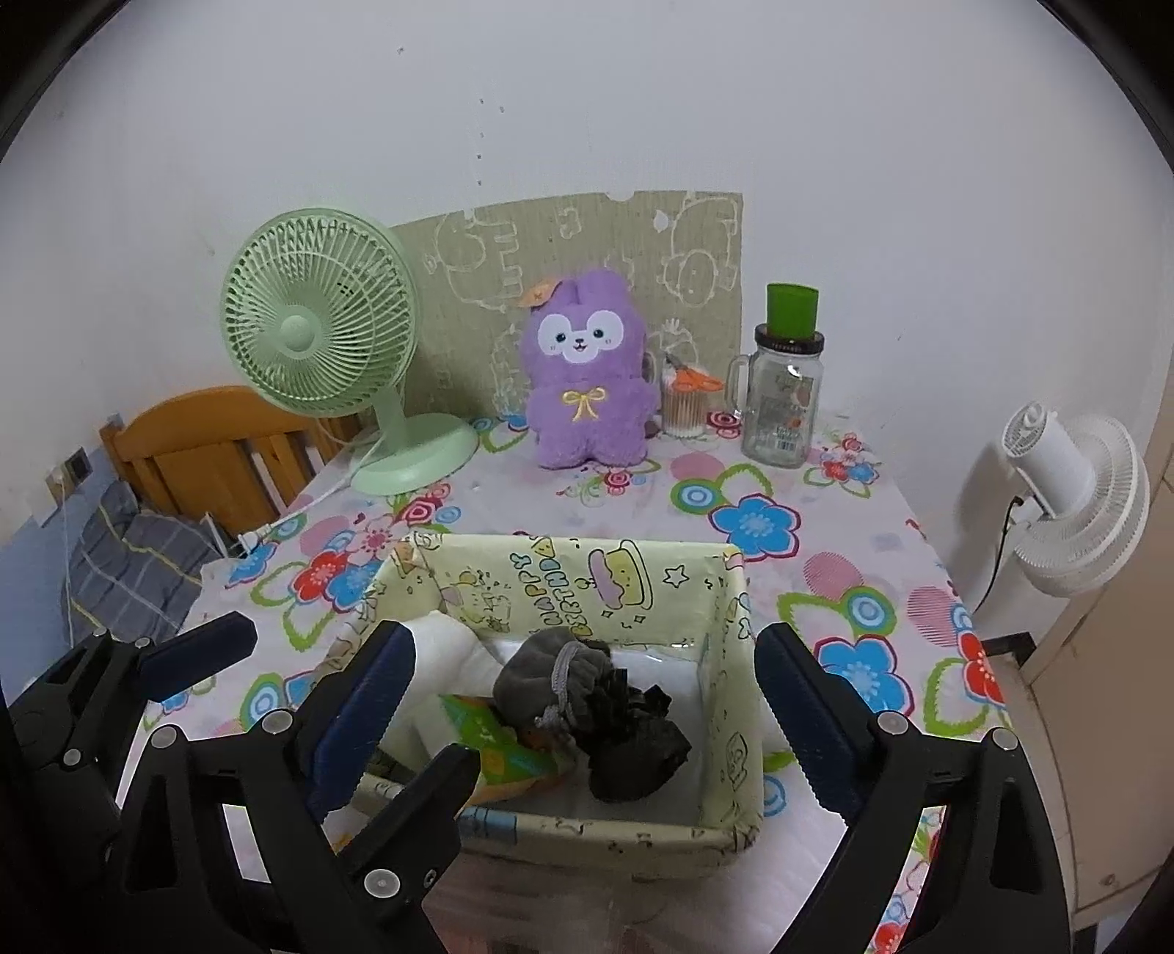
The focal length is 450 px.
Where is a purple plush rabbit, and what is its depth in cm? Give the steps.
Location: (588, 405)
Edges: (529, 376), (642, 365)
Apparent size = sqrt((642 - 529)**2 + (376 - 365)**2) = 114 px
True size ~ 12.1 cm
Distance = focal length * true size / apparent size = 450 * 12.1 / 114 = 47.8 cm
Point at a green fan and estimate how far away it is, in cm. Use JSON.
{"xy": [320, 312], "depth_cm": 31.7}
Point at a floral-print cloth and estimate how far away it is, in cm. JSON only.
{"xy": [841, 561], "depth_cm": 33.1}
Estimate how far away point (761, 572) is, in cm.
33.5
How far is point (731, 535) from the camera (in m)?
0.37
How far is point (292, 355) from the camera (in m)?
0.33
